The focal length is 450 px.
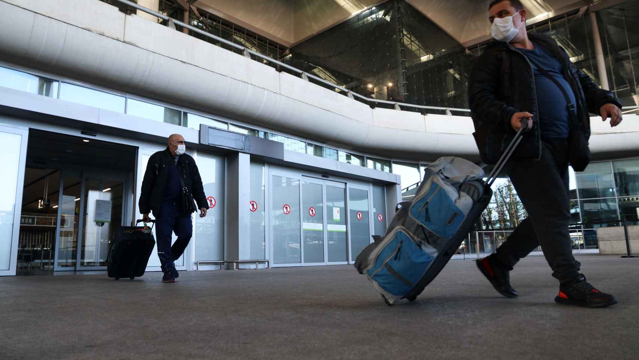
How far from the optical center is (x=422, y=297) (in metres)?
3.01

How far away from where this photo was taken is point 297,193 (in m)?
13.9

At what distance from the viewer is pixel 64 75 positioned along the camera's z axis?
919 cm

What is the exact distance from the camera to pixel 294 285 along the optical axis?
4641 millimetres

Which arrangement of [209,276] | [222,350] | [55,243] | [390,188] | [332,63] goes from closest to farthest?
[222,350]
[209,276]
[55,243]
[390,188]
[332,63]

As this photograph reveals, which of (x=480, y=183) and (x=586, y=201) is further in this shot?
(x=586, y=201)

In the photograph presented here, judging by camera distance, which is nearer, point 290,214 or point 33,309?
point 33,309

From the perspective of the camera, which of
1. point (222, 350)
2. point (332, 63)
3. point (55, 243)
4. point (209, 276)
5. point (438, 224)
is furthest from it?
point (332, 63)

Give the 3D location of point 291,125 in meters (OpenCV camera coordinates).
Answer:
(-0.83, -1.61, 13.30)

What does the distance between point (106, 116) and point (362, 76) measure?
1334 centimetres

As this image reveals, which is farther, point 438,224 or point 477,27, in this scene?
point 477,27

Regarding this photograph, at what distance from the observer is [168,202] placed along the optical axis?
18.2ft

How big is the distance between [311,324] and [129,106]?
31.5 ft

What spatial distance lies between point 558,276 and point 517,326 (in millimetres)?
806

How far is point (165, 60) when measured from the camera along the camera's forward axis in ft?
33.7

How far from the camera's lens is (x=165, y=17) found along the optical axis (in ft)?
34.4

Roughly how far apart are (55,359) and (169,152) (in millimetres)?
4735

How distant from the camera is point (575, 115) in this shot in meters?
2.53

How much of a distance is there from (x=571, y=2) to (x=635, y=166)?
348 inches

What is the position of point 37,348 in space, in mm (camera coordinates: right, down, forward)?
(-952, 567, 1510)

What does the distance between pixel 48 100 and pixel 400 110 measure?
1244cm

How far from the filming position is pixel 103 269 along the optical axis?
476 inches

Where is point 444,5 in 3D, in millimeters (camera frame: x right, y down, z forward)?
(6402, -8928, 22859)
